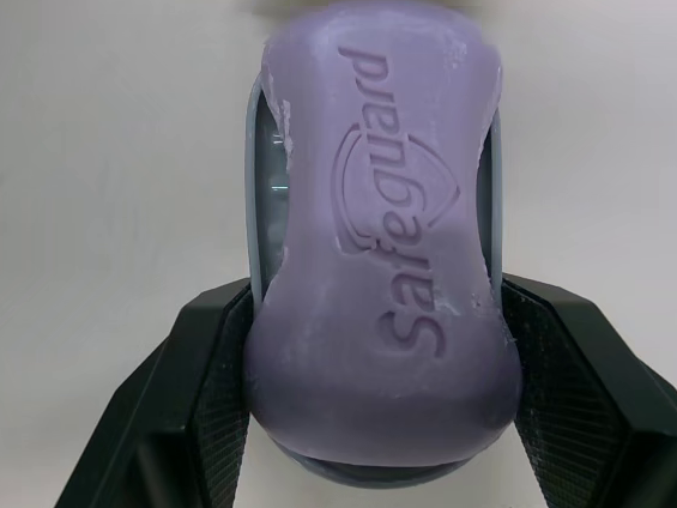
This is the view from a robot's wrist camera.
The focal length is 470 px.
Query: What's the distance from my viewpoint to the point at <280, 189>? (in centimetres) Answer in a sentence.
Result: Along the camera's viewing axis, the point at <280, 189> is 9.1 centimetres out.
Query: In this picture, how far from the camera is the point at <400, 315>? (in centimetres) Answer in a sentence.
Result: The point at <400, 315> sits 7.1 centimetres from the camera.
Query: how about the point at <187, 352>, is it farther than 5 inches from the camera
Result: no
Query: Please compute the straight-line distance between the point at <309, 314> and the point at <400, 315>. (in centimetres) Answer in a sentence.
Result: The real-world distance between the point at <309, 314> and the point at <400, 315> is approximately 1.4 centimetres.
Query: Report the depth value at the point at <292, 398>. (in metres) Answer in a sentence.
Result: The depth of the point at <292, 398> is 0.072 metres.
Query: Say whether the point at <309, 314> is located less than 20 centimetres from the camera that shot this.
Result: yes
